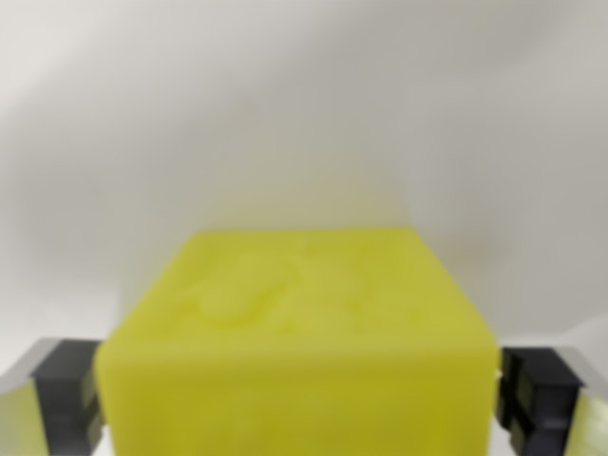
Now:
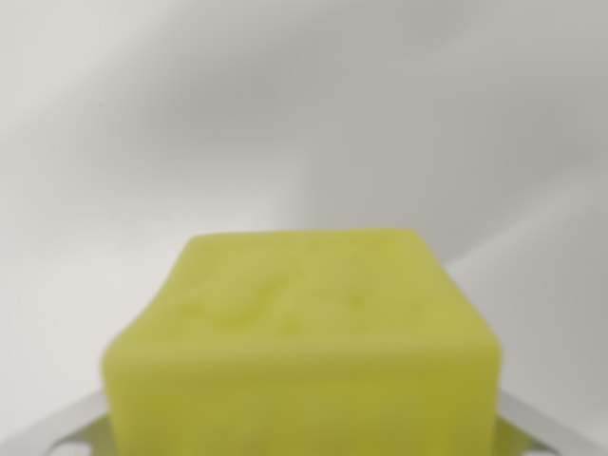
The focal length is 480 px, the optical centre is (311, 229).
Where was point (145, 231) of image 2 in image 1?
[71, 294]
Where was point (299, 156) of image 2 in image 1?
[291, 189]
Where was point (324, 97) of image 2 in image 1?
[327, 104]
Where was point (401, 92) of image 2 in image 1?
[442, 97]
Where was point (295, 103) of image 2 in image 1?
[285, 112]
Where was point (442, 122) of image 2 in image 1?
[501, 140]
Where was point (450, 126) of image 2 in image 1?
[513, 147]
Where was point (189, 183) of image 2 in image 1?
[132, 228]
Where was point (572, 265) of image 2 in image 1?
out of view
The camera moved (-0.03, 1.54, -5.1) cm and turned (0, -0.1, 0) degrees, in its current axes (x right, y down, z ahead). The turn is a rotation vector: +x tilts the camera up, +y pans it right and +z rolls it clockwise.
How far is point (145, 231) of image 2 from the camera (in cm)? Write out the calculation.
Same point in image 1: (71, 294)
Lens distortion: small
Corrected for the turn = (71, 294) rotated by (0, 0.1, 0) degrees = (72, 294)
Parallax in x = 72 - 145 = -73 px
Pixels from centre = 72 - 311 = -239 px
Depth = (focal length * move right - pixels from centre * move ahead) / parallax = (480 * (-0.03) - (-239) * (-5.1)) / (-73) = (-14.4 - 1218.9) / (-73) = -1233.3 / (-73) = 16.9 cm
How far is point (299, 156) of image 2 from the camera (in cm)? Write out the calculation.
Same point in image 1: (291, 189)
Lens distortion: small
Corrected for the turn = (291, 189) rotated by (0, 0.1, 0) degrees = (292, 189)
Parallax in y = 189 - 156 = 33 px
Pixels from centre = 189 - 229 = -40 px
Depth = (focal length * move down - pixels from centre * move ahead) / parallax = (480 * 1.54 - (-40) * (-5.1)) / 33 = (739.2 - 204) / 33 = 535.2 / 33 = 16.2 cm
